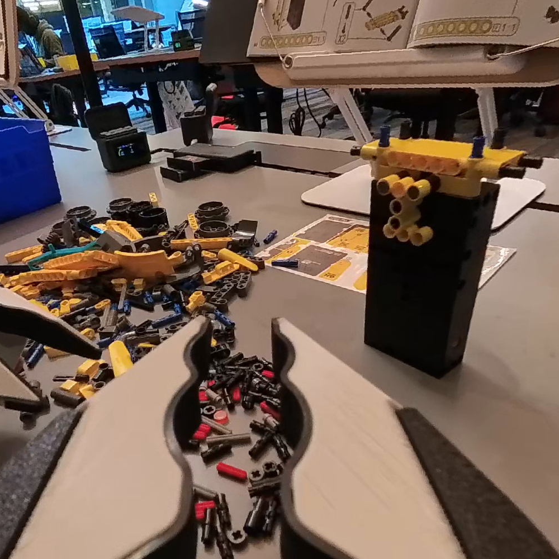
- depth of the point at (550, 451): 211 millimeters
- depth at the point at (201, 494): 193 millimeters
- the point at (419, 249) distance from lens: 245 millimeters
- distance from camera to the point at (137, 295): 370 millimeters
